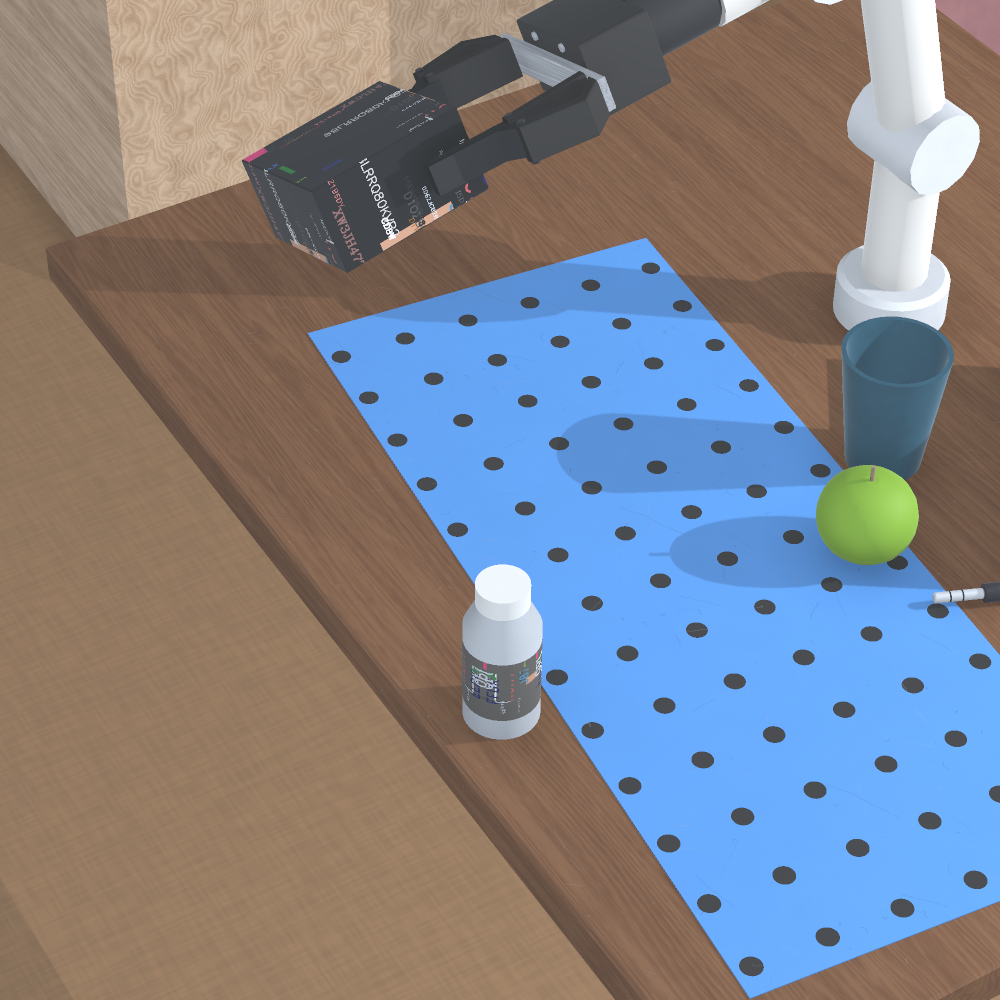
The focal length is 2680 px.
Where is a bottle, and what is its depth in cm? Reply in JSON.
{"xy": [502, 655], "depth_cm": 143.0}
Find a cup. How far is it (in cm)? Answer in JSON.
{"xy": [892, 391], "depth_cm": 157.2}
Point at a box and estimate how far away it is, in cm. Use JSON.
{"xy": [359, 175], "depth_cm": 136.1}
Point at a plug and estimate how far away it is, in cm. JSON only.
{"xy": [982, 593], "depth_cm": 155.0}
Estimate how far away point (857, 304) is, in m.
1.72
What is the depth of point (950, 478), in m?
1.64
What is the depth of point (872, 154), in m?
1.66
